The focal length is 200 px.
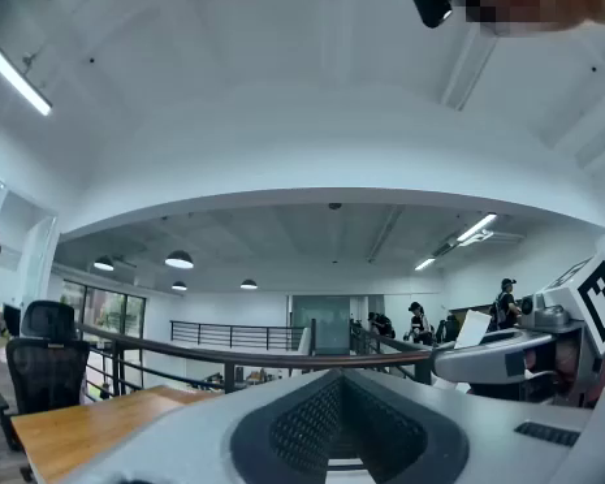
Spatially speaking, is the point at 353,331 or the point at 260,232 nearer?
the point at 260,232

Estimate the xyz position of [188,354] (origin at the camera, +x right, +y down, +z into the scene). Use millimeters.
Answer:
(-871, 777, 1231)

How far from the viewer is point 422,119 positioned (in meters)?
1.675

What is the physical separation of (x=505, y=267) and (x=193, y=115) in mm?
7376

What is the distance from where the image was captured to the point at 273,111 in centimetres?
198.5

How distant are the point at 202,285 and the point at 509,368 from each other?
9.179 metres

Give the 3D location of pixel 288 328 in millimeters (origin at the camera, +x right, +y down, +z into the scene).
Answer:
(-625, 3272, 7086)

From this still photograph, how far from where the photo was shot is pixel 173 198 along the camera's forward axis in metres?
1.756

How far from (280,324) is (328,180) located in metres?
6.773

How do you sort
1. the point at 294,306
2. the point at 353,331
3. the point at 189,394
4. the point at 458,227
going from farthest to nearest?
the point at 294,306 > the point at 353,331 > the point at 458,227 > the point at 189,394

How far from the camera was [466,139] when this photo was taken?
4.994ft

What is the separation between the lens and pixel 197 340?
296.54 inches

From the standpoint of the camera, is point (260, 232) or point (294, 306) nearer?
point (260, 232)

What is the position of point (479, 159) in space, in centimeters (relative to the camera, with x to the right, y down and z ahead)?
(165.8, -89.5, 141.5)

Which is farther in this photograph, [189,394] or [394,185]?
[394,185]

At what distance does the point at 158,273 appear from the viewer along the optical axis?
7.028 meters

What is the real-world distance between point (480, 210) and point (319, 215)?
3624 millimetres

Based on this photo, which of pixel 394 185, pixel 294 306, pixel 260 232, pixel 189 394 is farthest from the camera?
pixel 294 306

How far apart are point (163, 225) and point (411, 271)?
8514mm

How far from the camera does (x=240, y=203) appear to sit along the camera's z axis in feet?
5.799

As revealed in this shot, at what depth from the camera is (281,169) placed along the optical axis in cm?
163.3

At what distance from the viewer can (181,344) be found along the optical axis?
7.491m

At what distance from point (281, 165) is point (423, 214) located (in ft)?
12.178
